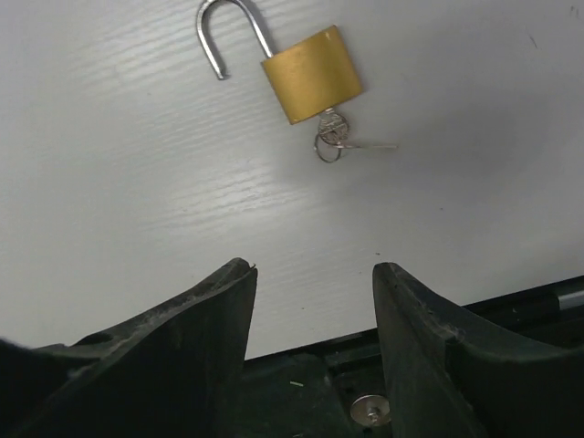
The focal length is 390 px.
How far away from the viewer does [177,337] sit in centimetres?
7.6

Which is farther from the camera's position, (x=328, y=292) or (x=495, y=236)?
(x=328, y=292)

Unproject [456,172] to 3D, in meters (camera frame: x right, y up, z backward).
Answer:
(0.087, 0.024, -0.201)

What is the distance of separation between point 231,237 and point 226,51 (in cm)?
10.0

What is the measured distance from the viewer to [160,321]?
86mm

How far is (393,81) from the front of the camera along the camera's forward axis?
0.612 ft

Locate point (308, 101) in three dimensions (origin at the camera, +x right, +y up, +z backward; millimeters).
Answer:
(8, 55, -184)

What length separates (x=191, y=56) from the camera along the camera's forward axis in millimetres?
192

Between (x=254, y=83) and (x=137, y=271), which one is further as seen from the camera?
(x=137, y=271)

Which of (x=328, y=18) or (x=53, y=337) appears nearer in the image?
(x=328, y=18)

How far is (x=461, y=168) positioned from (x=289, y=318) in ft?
0.446

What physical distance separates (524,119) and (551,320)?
0.122 m

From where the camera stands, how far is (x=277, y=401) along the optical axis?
277 millimetres

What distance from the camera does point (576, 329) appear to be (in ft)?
0.727

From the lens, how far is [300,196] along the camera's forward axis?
0.216 metres

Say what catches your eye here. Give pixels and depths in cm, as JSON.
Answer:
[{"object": "open shackle", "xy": [262, 33], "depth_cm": 18.3}, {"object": "key", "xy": [365, 146], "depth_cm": 20.1}, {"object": "small brass padlock", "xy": [312, 75], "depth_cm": 17.8}]

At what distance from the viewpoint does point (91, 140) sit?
8.46 inches

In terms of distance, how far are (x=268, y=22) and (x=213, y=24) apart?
26 mm
